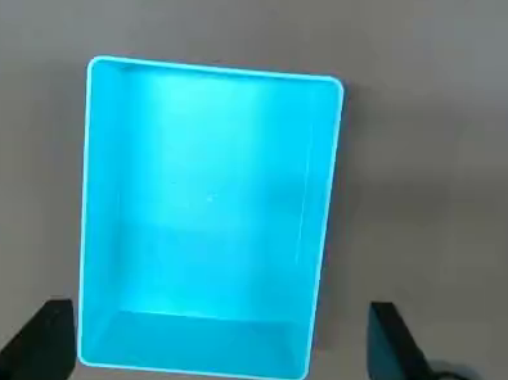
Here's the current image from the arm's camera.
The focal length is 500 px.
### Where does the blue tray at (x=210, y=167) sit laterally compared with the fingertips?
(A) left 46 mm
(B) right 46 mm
(A) left 46 mm

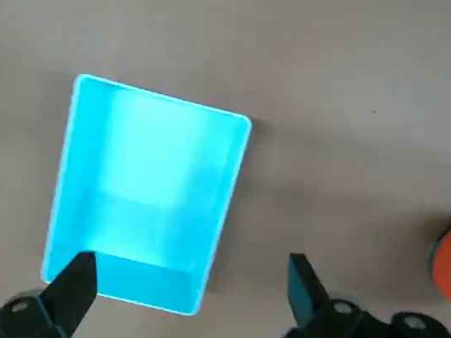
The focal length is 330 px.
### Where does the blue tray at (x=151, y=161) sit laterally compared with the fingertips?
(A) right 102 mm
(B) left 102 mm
(B) left 102 mm

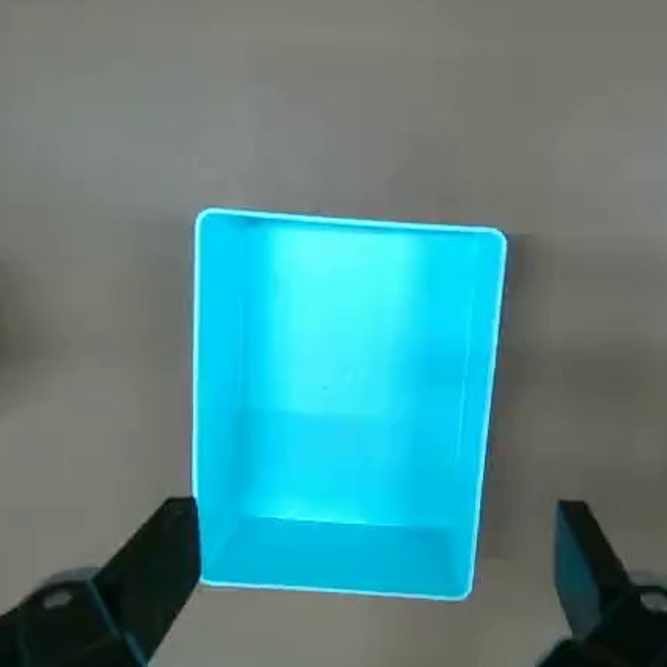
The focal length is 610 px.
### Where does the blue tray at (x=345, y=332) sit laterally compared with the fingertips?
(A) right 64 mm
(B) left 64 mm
(B) left 64 mm

